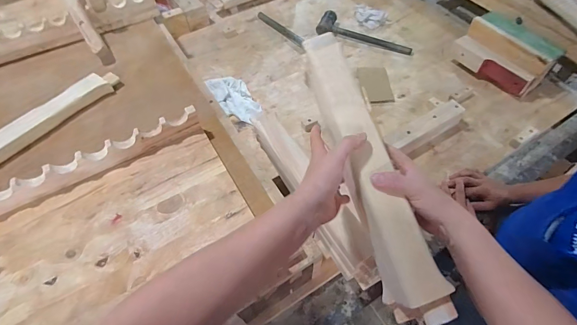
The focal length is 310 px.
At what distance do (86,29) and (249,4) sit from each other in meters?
0.60

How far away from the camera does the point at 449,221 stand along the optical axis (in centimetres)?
35.8

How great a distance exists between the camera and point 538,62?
2.636 ft

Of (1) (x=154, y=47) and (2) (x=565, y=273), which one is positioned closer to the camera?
(2) (x=565, y=273)

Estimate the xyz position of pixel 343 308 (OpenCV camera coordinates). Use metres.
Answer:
(0.111, 0.293, 0.617)

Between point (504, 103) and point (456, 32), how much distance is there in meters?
0.33

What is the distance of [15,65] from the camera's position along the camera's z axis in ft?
2.68

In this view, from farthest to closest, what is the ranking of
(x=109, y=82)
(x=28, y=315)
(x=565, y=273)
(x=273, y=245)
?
1. (x=109, y=82)
2. (x=28, y=315)
3. (x=565, y=273)
4. (x=273, y=245)

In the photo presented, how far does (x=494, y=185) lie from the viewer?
0.69 meters

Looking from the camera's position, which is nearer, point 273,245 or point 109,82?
point 273,245

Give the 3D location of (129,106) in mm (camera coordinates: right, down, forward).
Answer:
(-363, -129, 741)

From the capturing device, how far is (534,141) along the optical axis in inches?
32.63

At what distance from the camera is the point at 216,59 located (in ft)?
3.47

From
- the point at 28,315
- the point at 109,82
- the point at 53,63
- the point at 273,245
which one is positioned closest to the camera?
the point at 273,245

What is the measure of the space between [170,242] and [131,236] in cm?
6.8

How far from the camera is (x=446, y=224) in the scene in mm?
361

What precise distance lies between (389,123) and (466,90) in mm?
253

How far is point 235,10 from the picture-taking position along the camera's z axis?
1186 millimetres

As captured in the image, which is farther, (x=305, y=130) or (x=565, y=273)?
(x=305, y=130)

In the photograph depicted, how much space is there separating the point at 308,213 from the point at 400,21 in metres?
1.03

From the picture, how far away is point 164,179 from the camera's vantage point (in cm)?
58.8

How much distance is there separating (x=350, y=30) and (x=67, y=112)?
88.1 cm

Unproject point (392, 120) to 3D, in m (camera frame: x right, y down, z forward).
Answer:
(0.293, -0.118, 0.860)
